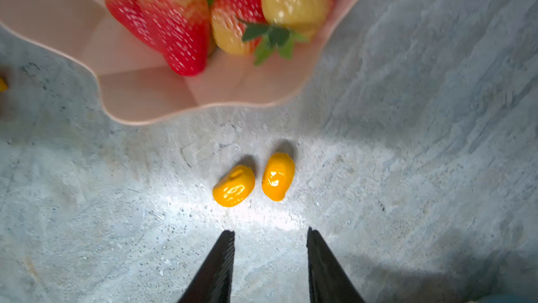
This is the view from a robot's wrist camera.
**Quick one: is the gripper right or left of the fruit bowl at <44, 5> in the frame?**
right

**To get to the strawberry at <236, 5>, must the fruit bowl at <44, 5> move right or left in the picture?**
right

